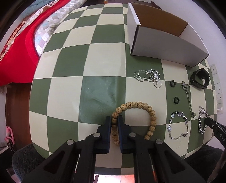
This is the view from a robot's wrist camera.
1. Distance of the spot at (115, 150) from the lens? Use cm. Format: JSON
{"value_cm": 12.0}
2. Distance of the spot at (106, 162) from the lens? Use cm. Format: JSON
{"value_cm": 11.5}
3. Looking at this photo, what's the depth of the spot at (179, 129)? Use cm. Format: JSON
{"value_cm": 12.3}
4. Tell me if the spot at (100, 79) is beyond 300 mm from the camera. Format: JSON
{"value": false}
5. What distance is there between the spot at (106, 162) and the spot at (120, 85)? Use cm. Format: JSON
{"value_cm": 13.7}
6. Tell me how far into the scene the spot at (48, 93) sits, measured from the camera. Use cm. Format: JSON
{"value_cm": 14.0}
